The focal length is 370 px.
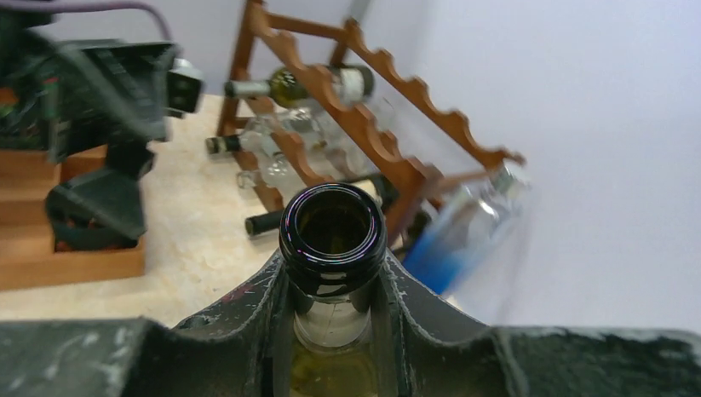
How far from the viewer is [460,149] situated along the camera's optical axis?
656mm

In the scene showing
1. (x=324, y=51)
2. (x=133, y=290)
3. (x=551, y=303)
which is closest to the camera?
(x=133, y=290)

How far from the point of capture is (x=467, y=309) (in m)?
0.64

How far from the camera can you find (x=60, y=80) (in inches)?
9.68

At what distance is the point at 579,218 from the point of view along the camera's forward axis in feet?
1.64

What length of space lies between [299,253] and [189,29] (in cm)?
81.1

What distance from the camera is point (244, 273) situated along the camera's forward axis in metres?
0.52

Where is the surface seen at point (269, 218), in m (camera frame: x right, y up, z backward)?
(-0.123, -0.030, -0.557)

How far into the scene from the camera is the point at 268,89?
2.031 ft

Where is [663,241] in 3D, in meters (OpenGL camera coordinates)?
(0.365, -0.050, -0.427)

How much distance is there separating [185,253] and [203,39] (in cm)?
49.9

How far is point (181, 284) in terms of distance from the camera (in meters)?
0.47

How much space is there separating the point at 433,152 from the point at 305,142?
253 millimetres

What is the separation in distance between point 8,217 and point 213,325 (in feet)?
1.67

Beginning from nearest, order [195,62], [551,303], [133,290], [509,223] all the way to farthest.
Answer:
[509,223], [133,290], [551,303], [195,62]

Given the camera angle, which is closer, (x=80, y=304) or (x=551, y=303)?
(x=80, y=304)

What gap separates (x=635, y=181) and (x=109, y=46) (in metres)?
0.56

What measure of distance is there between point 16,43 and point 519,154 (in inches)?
21.97

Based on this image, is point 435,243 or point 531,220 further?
point 531,220

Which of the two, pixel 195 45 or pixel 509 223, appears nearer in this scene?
pixel 509 223

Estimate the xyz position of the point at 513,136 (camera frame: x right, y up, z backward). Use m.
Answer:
(0.255, 0.097, -0.580)

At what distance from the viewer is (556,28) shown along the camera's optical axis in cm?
52.3

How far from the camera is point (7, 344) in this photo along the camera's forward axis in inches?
1.30
